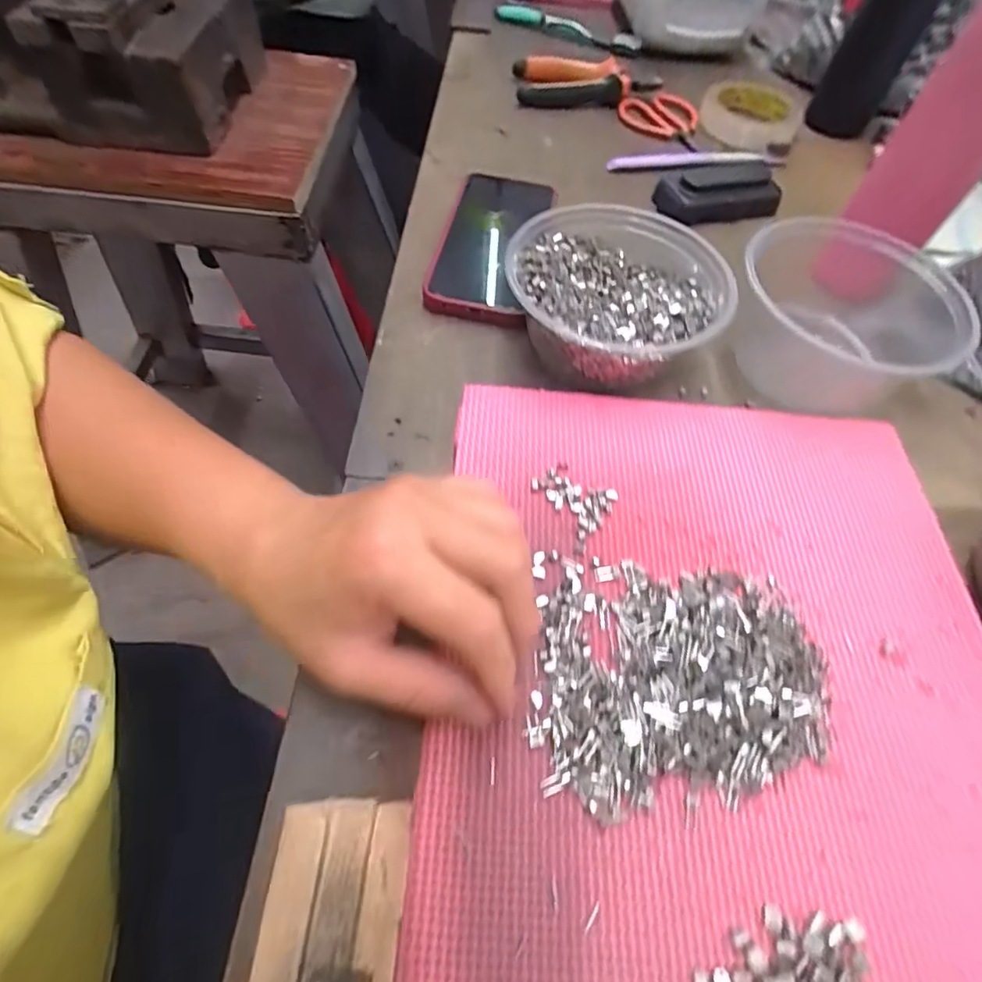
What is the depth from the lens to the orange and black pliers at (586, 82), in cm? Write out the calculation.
Edge pixels: (518, 81), (661, 81)
Actual size parallel to the image plane ≈ 15.2 cm
Apparent size = 661 - 518 = 143 px
Focal length ≈ 530 px
Depth = focal length · actual size / apparent size = 530 · 15.2 / 143 = 56.3 cm
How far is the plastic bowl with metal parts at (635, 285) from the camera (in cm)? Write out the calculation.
Edge pixels: (509, 287), (738, 287)
Actual size parallel to the image plane ≈ 14.7 cm
Apparent size = 738 - 509 = 229 px
Depth = focal length · actual size / apparent size = 530 · 14.7 / 229 = 34.0 cm
